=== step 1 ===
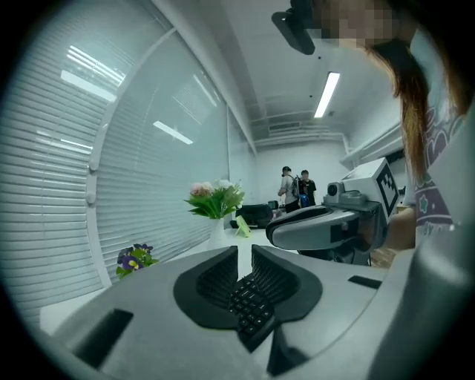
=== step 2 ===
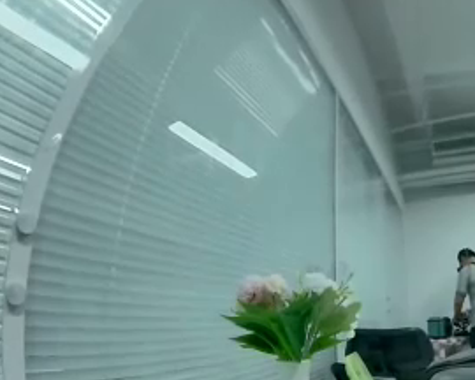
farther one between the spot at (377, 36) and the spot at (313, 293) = The spot at (377, 36)
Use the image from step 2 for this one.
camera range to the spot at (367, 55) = 2.38 meters
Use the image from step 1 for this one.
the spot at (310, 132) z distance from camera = 2.93 meters
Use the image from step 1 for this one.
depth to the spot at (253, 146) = 3.02 meters
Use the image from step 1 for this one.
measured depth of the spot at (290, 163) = 3.37 meters
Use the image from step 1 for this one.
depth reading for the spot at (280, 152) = 3.52 meters
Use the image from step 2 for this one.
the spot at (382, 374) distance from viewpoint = 0.64 meters
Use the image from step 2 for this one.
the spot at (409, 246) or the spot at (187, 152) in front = The spot at (187, 152)
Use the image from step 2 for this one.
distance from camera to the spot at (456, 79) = 2.17 meters
